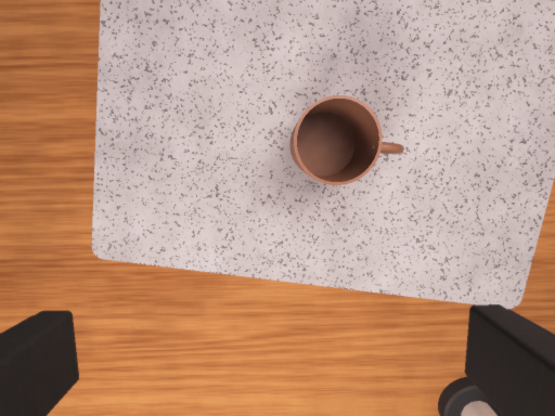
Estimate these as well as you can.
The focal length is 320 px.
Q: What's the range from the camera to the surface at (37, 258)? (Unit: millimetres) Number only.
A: 439
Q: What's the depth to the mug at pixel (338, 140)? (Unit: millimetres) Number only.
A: 409
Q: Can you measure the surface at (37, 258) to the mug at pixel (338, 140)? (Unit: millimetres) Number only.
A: 435
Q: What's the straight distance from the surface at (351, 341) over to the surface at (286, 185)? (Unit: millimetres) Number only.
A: 242
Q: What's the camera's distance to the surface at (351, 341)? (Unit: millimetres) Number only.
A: 459
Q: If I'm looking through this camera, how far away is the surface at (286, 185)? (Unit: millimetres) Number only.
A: 422
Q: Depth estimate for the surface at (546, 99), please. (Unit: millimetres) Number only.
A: 404
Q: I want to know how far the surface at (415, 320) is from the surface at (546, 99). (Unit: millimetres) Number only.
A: 331
